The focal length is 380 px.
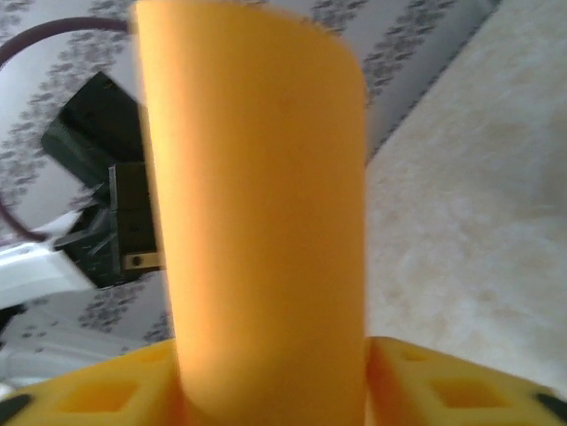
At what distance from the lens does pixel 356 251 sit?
0.078m

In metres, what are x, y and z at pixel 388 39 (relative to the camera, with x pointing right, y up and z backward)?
(0.195, 0.322, -0.705)

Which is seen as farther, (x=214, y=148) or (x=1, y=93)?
(x=1, y=93)

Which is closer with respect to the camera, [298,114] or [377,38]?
[298,114]

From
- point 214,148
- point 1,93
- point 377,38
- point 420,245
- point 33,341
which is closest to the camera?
point 214,148

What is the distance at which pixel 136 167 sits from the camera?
19.7 cm

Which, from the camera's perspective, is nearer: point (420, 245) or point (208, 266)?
point (208, 266)

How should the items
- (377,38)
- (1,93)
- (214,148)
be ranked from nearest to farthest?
(214,148) → (1,93) → (377,38)

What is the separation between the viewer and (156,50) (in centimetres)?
5.8

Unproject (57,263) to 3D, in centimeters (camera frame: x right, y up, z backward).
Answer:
(-18.7, -4.2, -31.5)

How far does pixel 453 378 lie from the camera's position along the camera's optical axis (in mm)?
71

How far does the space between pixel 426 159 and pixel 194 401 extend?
559mm

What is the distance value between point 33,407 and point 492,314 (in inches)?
15.14

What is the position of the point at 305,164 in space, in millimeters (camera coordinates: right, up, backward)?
(4, 8, -66)

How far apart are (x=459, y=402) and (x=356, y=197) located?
0.144 feet

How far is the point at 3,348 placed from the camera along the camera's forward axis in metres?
0.393

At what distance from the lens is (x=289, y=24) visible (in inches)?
2.36

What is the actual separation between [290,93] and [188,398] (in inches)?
2.35

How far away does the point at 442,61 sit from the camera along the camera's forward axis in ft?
2.425

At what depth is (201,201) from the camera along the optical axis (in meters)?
0.065

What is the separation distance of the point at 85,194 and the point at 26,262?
0.382m

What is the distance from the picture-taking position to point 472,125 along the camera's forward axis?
528mm
